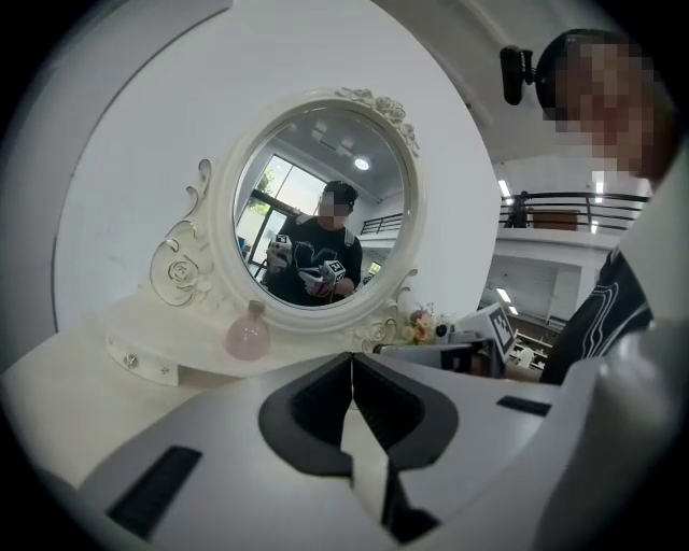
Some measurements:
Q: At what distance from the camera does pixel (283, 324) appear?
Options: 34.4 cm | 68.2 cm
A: 34.4 cm
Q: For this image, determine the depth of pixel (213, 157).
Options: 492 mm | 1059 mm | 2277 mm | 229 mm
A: 229 mm
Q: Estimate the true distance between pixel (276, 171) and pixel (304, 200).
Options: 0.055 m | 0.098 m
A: 0.098 m
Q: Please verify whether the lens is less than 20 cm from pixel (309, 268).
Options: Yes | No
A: No
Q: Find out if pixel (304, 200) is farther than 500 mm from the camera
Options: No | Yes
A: No
